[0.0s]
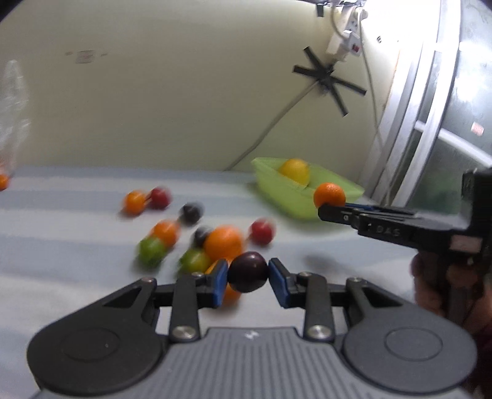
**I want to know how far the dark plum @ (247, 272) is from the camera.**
5.3 inches

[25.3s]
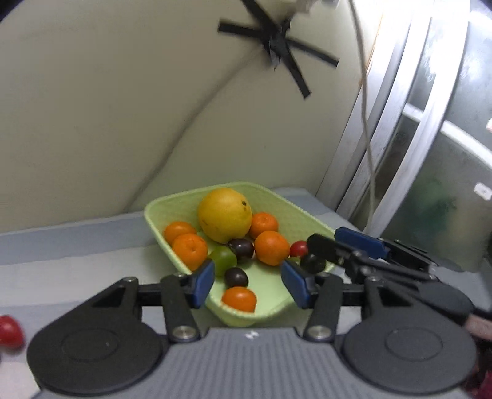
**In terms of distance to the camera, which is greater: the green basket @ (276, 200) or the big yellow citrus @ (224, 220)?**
The green basket

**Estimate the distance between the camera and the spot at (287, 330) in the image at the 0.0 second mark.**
2.4 inches

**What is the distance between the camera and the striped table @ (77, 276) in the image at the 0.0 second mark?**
6.6 inches

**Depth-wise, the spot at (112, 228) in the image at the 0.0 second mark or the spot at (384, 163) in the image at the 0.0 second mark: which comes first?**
The spot at (112, 228) in the image at the 0.0 second mark

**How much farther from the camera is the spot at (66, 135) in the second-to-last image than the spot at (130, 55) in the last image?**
5.5 inches

